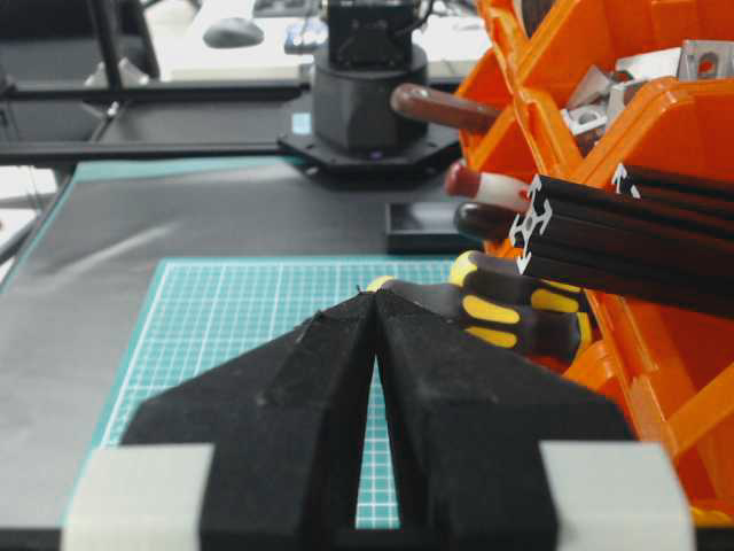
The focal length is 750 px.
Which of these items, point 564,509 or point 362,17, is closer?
point 564,509

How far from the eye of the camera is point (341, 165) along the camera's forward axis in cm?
66.7

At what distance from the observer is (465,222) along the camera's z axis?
37.2cm

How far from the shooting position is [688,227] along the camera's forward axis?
192 millimetres

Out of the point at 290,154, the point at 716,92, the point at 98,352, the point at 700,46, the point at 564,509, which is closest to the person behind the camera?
the point at 564,509

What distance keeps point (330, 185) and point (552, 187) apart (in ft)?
1.629

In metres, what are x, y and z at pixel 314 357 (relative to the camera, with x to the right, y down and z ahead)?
(-0.007, 0.010, 0.105)

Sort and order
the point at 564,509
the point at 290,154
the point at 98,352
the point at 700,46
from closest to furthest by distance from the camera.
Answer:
the point at 564,509, the point at 700,46, the point at 98,352, the point at 290,154

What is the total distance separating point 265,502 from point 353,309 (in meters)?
0.068

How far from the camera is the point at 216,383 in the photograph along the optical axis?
0.091 metres

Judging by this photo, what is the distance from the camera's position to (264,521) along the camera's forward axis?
2.62 inches

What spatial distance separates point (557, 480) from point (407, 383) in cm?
3.4

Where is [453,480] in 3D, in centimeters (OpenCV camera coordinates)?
(0.8, 1.8, 7.0)

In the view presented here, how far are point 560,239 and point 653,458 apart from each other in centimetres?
12.6

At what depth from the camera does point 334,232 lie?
61.9 centimetres

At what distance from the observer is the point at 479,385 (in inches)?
3.51

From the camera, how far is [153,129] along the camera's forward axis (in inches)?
31.07

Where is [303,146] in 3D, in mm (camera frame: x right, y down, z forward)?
(-55, -131, 696)

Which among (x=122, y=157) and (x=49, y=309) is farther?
(x=122, y=157)

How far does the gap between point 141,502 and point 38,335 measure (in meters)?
0.513

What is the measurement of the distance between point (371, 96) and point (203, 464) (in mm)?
601

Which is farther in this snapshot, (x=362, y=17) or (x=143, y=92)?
(x=143, y=92)

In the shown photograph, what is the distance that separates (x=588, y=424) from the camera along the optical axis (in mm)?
78
